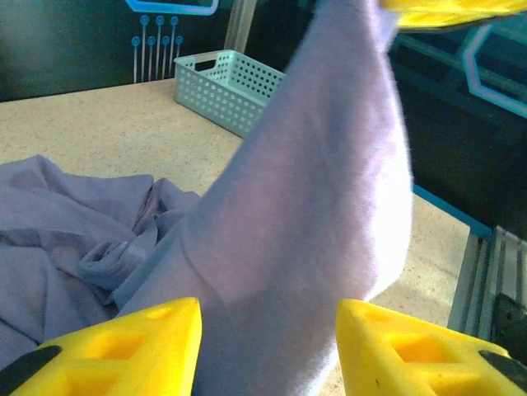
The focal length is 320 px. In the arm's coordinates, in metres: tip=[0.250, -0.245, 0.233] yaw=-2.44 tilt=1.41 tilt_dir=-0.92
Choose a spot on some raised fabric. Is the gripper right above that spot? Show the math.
Raised fabric: pixel (313, 206)
Spot straight below the gripper: (243, 364)
Offset right in the picture ~ 0.007 m
Offset up in the picture ~ 0.023 m
Picture right, in the arm's axes = (cos(yaw), sin(yaw)) = (cos(-2.44), sin(-2.44)) = (-0.764, -0.645)
Picture up, in the arm's axes = (-sin(yaw), cos(yaw)) = (0.645, -0.764)
Move = offset right * picture right + offset up * picture up = 0.007 * (-0.764, -0.645) + 0.023 * (0.645, -0.764) = (0.009, -0.022) m
Goal = tip + move = (0.250, -0.245) + (0.009, -0.022) = (0.259, -0.267) m
Length of the move = sqrt(0.009**2 + (-0.022)**2) = 0.024 m
Lined up (within 0.02 m)? 0.024 >= 0.02, so no
